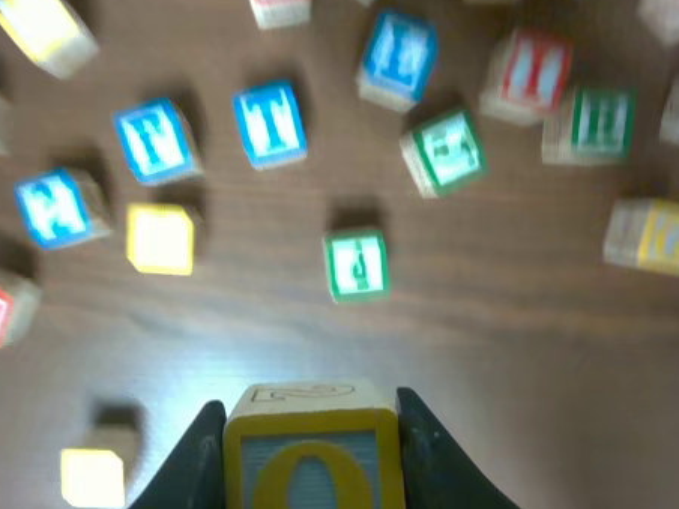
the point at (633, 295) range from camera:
29.9 cm
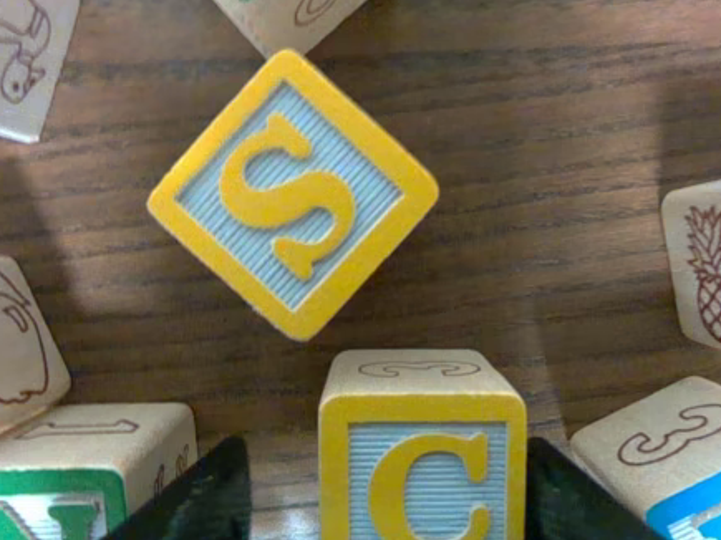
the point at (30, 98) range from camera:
9.9 cm
